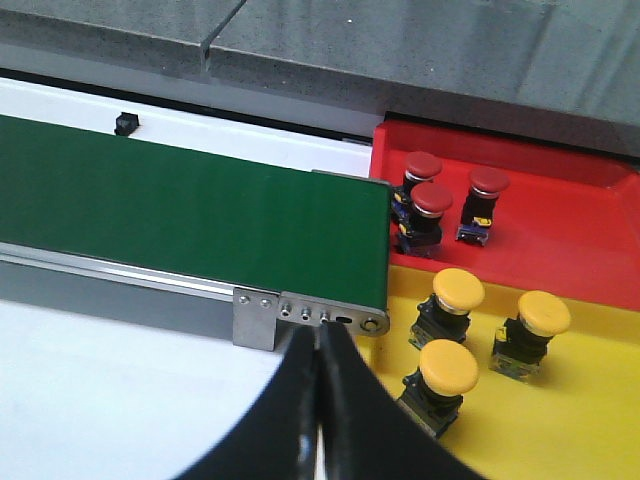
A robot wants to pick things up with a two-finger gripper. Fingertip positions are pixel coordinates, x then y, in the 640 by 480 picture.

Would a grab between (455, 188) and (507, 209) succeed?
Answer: Yes

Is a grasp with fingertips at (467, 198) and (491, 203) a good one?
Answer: No

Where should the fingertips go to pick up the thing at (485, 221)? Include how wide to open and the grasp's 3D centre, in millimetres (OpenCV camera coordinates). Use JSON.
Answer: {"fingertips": [[450, 191], [508, 213]], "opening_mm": 58, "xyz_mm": [160, -26, 488]}

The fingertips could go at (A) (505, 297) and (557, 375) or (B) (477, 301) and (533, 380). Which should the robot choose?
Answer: A

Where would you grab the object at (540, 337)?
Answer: [[493, 312], [566, 358]]

